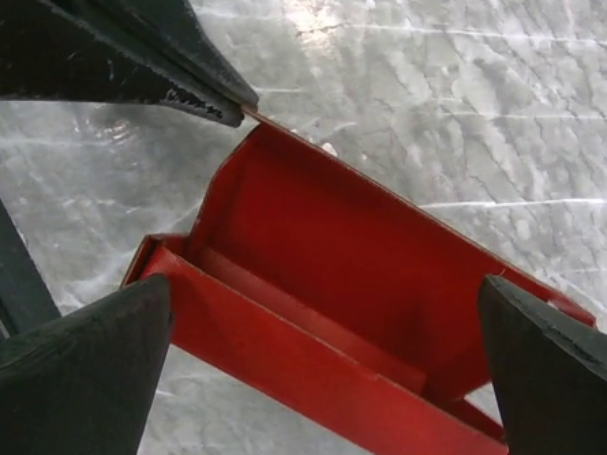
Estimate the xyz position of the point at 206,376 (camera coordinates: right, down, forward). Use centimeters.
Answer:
(-4.3, 6.7, 24.6)

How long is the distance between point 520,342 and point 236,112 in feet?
0.32

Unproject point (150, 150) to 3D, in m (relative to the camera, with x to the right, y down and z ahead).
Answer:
(-0.064, -0.032, 0.230)

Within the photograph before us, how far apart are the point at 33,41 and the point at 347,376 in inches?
4.54

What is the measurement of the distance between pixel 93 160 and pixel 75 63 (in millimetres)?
140

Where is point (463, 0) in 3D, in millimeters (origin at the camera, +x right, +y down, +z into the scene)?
(70, -99, 227)

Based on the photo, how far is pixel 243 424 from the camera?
0.25 metres

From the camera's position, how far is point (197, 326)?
0.517ft

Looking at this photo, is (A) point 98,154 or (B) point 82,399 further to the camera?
(A) point 98,154

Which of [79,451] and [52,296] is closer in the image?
[79,451]

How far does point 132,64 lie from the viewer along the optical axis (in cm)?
11.1

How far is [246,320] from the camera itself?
155 mm

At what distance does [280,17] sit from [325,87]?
3.4cm

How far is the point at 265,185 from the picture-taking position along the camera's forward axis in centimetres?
21.1

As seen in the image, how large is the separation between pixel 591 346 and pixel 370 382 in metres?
0.08

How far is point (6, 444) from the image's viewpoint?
0.08 metres

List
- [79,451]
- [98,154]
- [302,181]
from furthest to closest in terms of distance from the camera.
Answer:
1. [98,154]
2. [302,181]
3. [79,451]

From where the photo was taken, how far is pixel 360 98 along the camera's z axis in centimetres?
23.1

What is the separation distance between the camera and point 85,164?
22.9 centimetres

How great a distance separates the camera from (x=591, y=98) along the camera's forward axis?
0.24 meters

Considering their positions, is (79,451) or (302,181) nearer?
(79,451)

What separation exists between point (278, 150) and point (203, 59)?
7.5cm

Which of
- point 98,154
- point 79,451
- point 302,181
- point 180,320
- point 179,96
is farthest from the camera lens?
point 98,154
